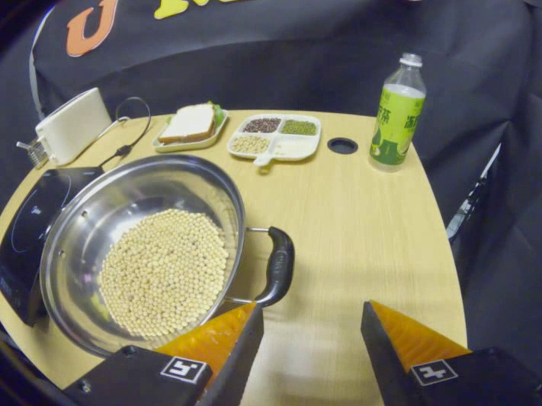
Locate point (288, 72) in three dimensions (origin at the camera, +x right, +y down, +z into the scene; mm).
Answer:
(32, -400, 579)

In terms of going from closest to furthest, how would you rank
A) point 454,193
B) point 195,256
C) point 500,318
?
point 195,256 < point 500,318 < point 454,193

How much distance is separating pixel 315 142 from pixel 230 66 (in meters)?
0.403

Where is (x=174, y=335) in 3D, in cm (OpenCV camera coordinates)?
(-10.5, 14.9, 20.3)

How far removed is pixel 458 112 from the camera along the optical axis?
51.3 cm

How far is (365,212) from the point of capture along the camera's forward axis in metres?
0.313

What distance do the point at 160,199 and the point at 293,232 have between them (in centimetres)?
20.1

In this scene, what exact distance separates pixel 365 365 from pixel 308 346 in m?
0.060

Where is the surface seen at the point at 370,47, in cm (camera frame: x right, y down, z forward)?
(22.8, -45.8, 47.0)

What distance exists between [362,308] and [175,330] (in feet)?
0.646

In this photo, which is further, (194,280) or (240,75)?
(240,75)

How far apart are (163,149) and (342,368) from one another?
1.676ft

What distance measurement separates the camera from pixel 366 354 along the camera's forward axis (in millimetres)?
180

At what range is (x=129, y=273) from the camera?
10.63 inches

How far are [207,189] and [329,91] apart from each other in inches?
19.49

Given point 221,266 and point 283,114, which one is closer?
point 221,266

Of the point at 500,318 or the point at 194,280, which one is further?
the point at 500,318

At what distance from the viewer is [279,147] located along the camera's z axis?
42.8 cm

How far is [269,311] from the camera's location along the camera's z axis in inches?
9.06

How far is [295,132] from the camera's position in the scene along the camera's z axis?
0.459m

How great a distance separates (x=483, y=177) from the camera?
2.157 feet

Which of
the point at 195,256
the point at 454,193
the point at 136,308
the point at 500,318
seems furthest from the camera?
the point at 454,193

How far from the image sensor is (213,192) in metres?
0.305
